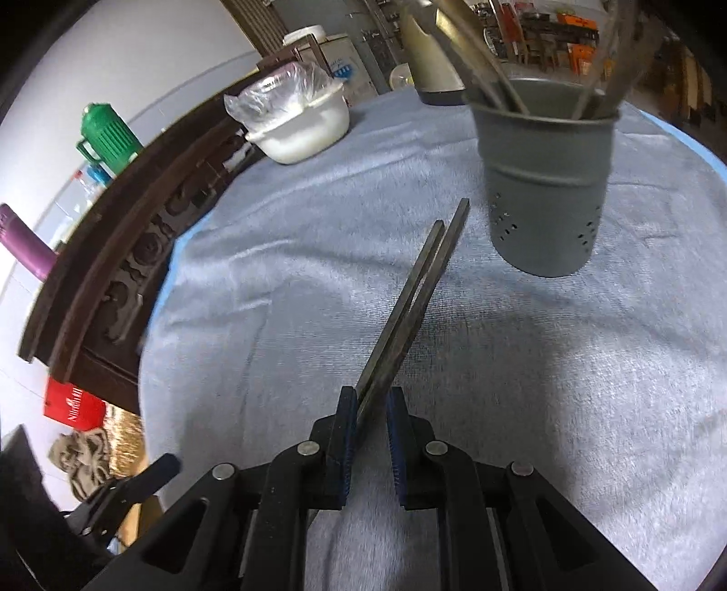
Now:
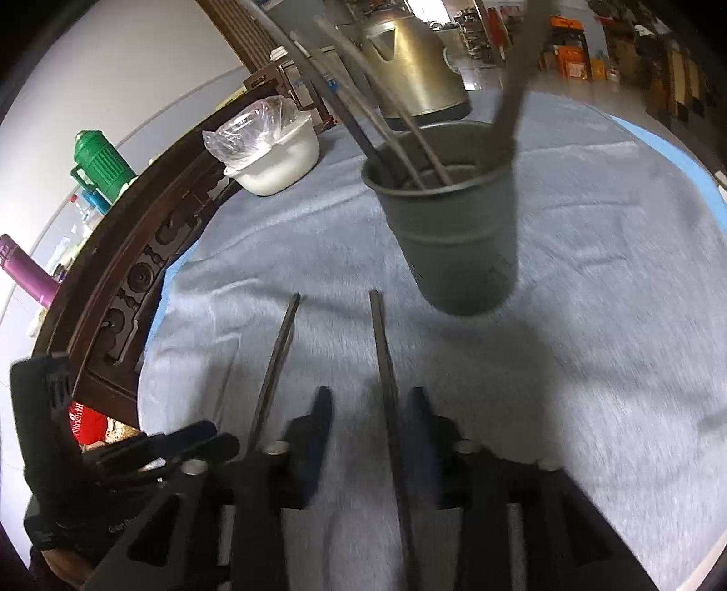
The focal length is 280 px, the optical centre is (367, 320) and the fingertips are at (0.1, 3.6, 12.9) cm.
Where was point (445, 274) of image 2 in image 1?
[541, 221]
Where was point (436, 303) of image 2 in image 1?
[515, 261]
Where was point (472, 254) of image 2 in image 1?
[573, 201]
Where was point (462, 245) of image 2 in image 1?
[565, 187]
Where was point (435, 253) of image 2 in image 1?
[535, 193]
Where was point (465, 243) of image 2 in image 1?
[567, 186]
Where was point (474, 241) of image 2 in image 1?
[577, 186]
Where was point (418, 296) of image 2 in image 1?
[493, 254]
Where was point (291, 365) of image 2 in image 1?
[342, 332]
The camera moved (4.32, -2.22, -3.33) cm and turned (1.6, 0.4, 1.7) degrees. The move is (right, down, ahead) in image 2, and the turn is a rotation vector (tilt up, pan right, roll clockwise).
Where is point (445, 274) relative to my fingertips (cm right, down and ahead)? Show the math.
In image 1: (541, 221)
Lens distortion: too large to triangulate
Depth by eye ~ 14.4 cm
Right of the camera ~ 4.2 cm
Down from the camera ~ -2.5 cm
From the fingertips = (right, down, depth) - fingertips = (4.2, -2.5, 14.4) - (0.1, 3.6, 12.9) = (4.1, -6.1, 1.5) cm
Between the fingers? no
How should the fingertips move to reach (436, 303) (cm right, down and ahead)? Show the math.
In image 1: (515, 261)
Lens distortion: too large to triangulate
Depth by eye ~ 17.9 cm
Right of the camera = (x - centre x) * depth / focal length = (436 - 367) * 17.9 / 280 = 4.4 cm
Down from the camera = (y - centre y) * depth / focal length = (303 - 320) * 17.9 / 280 = -1.1 cm
From the fingertips = (right, down, depth) - fingertips = (4.4, -1.1, 17.9) - (0.1, 3.6, 12.9) = (4.3, -4.7, 5.0) cm
Between the fingers? no
